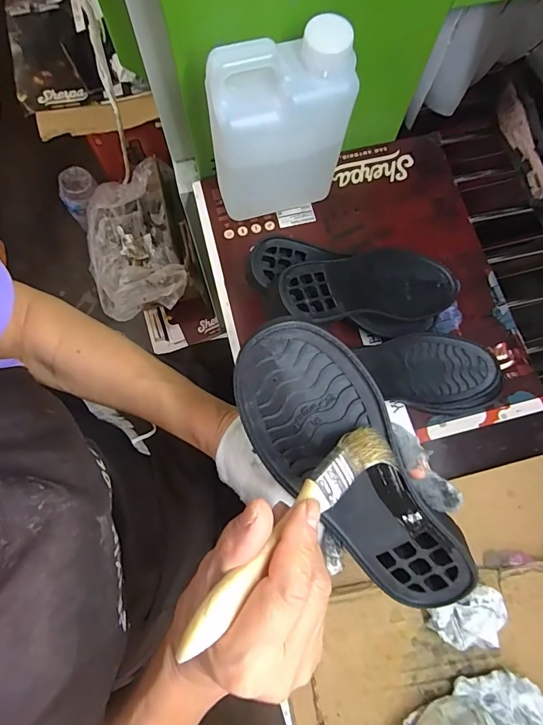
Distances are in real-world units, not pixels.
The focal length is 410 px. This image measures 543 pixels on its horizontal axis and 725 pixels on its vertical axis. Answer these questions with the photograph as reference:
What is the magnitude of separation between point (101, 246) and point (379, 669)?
1.112m

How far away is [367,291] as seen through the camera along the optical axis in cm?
42.1

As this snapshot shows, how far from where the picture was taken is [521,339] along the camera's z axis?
48.7 centimetres

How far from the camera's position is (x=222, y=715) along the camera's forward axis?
106.8 centimetres

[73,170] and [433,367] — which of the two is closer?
[433,367]

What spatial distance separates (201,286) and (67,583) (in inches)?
36.50

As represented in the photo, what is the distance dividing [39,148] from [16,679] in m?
1.961

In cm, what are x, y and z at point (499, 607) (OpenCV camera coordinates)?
(20.0, 21.5, 36.3)

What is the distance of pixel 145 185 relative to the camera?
3.648ft

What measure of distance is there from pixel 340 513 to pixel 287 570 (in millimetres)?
79

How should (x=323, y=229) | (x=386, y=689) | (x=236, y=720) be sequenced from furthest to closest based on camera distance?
(x=236, y=720) > (x=323, y=229) > (x=386, y=689)

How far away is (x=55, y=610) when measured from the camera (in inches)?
7.60

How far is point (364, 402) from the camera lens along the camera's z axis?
23.9 cm

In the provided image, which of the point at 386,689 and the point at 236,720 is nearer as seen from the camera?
the point at 386,689

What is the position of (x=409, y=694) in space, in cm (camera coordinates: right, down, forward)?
(12.5, 30.0, 37.4)

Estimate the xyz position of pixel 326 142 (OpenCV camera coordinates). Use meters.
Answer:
(0.053, -0.213, 0.400)

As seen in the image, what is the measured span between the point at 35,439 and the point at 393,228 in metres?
0.450

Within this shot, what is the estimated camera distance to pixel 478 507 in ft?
1.364

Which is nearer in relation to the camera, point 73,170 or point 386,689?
point 386,689

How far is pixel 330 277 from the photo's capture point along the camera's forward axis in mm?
402

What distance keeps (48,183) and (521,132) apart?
5.569 ft

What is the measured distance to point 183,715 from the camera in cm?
24.1

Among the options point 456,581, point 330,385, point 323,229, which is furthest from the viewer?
point 323,229
